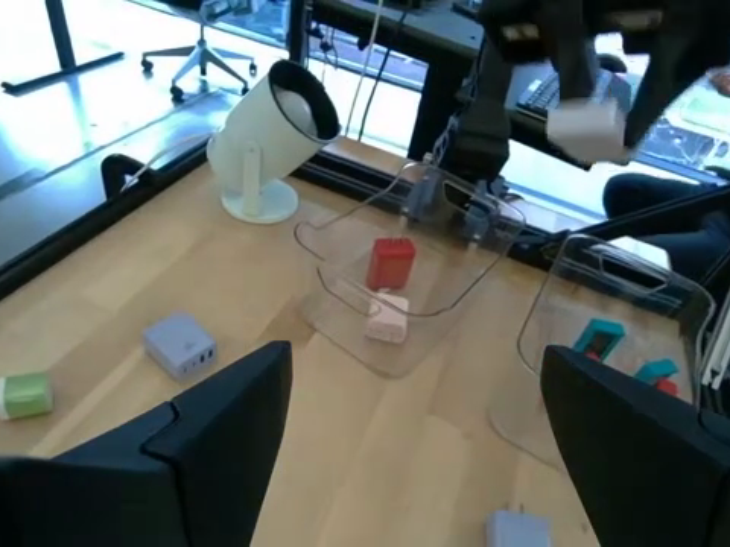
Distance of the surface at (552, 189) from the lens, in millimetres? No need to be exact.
2637 millimetres
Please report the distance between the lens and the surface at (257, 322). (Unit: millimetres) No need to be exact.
526 millimetres
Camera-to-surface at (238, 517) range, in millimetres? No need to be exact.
78 millimetres
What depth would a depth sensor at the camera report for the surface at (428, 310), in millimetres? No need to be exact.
589 millimetres
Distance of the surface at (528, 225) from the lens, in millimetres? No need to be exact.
722 millimetres
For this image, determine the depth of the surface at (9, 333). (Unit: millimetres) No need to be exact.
460 millimetres
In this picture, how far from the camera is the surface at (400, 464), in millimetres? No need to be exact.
435 millimetres
